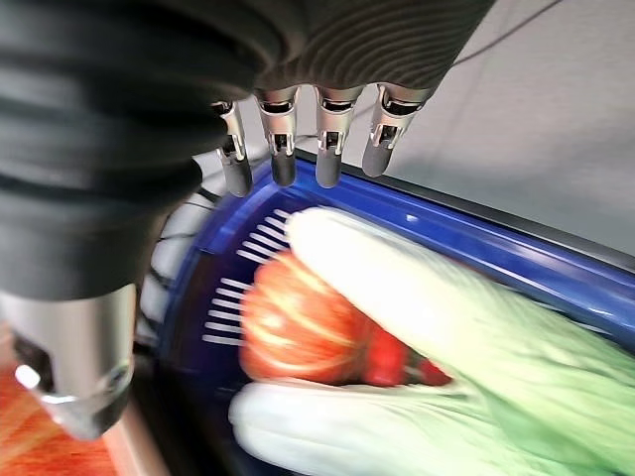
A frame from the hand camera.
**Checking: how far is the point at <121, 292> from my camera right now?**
Close to 6.7 centimetres.

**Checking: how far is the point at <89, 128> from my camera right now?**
Close to 4.5 centimetres.

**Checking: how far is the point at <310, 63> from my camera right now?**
Close to 7.5 centimetres.

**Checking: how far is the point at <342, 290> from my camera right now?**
Close to 30.7 centimetres.

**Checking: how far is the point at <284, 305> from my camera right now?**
Close to 37.9 centimetres.

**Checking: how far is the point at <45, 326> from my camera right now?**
Close to 6.1 centimetres.

